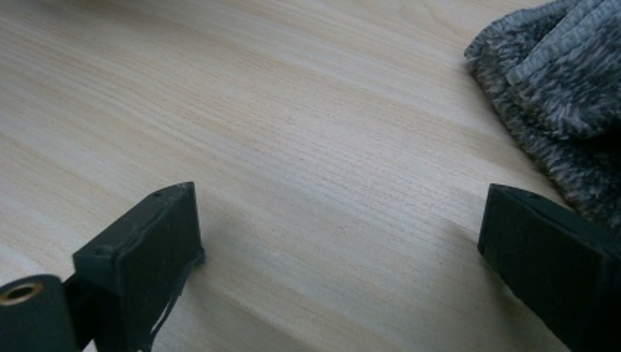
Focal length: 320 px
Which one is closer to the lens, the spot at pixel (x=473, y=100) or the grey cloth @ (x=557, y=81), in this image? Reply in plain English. In the depth comparison of the spot at pixel (x=473, y=100) and the grey cloth @ (x=557, y=81), the closer one is the grey cloth @ (x=557, y=81).
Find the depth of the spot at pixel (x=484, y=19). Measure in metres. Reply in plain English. The image puts the spot at pixel (x=484, y=19) at a depth of 0.150 m.
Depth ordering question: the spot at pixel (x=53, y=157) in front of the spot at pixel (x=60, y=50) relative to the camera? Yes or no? yes
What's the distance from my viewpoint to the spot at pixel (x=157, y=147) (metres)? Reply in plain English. The z-distance from the camera to the spot at pixel (x=157, y=147) is 0.119 m.
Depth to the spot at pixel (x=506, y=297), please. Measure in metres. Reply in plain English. The depth of the spot at pixel (x=506, y=297) is 0.093 m.
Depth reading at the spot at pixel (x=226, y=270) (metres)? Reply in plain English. The distance from the camera to the spot at pixel (x=226, y=270) is 0.098 m.
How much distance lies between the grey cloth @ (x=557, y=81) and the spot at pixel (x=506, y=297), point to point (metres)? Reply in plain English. As the crow flies, the grey cloth @ (x=557, y=81) to the spot at pixel (x=506, y=297) is 0.069 m.
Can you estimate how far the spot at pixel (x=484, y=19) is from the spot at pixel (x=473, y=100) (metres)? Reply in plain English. Taking depth into account, the spot at pixel (x=473, y=100) and the spot at pixel (x=484, y=19) are 0.052 m apart.
